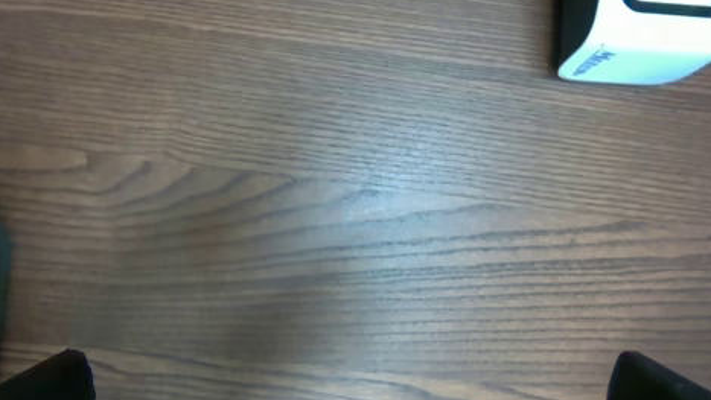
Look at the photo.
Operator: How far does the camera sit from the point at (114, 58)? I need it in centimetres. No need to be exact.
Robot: 32 centimetres
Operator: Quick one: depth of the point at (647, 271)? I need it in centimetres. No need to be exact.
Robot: 35 centimetres
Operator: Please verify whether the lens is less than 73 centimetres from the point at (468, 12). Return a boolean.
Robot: True
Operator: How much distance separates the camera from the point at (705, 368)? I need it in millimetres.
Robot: 349 millimetres
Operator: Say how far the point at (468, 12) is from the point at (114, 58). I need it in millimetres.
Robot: 238 millimetres
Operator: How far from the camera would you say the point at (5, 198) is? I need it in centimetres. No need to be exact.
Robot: 30 centimetres
